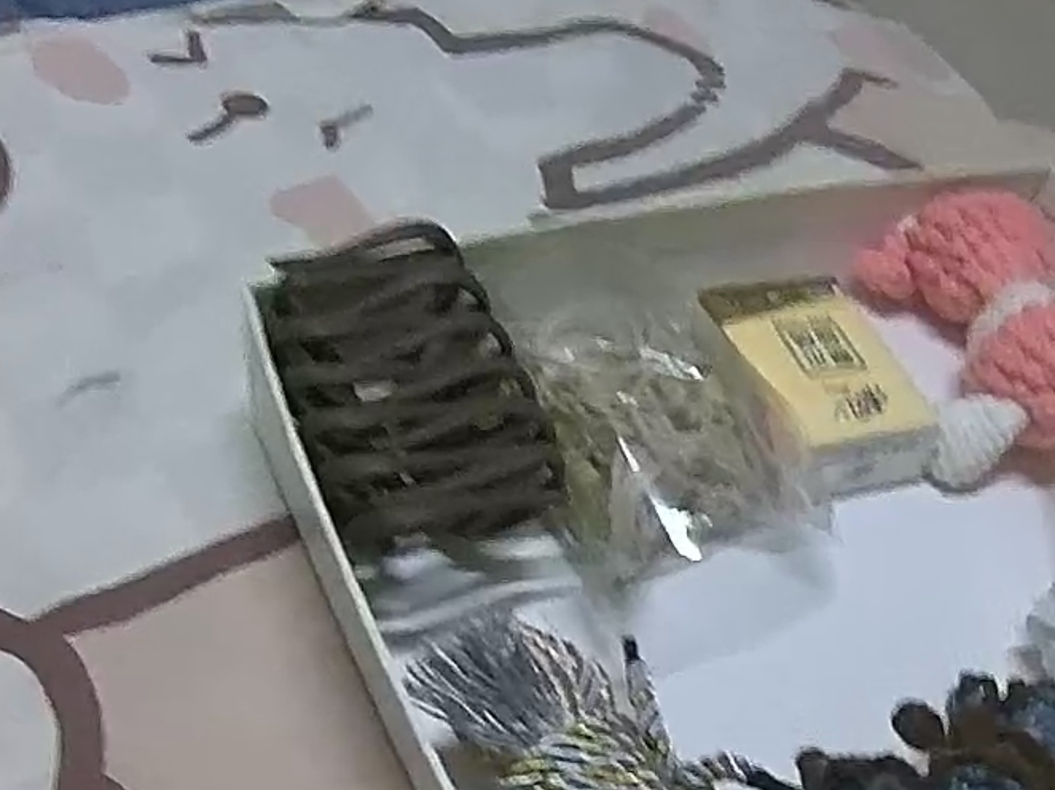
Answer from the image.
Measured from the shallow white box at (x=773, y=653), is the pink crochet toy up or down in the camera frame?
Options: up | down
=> up
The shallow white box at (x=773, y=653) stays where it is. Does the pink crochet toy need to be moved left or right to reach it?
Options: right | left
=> left
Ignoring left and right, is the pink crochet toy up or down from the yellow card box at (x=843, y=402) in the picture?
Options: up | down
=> up
